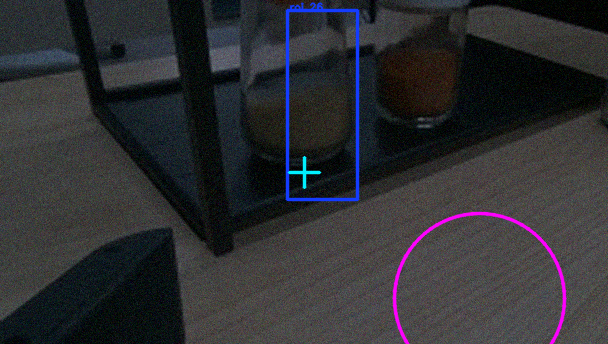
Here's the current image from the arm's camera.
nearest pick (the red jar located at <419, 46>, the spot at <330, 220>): the spot at <330, 220>
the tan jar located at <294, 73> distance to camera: 30.4 centimetres
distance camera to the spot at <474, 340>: 21.9 centimetres
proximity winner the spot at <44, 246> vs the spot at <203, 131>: the spot at <203, 131>
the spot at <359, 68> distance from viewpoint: 50.7 centimetres
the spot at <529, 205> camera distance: 31.6 centimetres
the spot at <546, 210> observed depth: 31.1 centimetres
